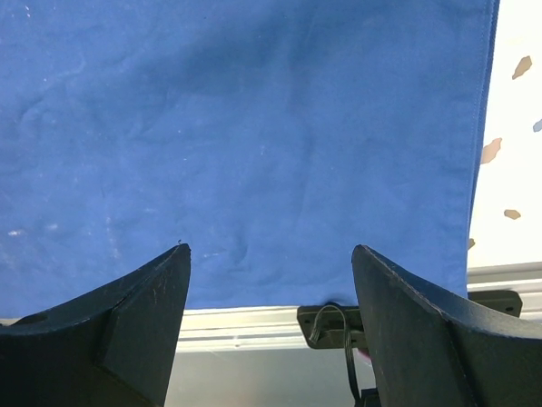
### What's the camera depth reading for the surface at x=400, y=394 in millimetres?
93

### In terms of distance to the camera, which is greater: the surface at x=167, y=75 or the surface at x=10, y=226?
surface at x=10, y=226

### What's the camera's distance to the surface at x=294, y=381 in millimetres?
458

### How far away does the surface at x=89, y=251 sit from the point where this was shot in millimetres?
333

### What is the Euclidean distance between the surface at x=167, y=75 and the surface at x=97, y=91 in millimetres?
47

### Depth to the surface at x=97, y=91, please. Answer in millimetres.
219

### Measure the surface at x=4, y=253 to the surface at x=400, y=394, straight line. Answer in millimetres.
396

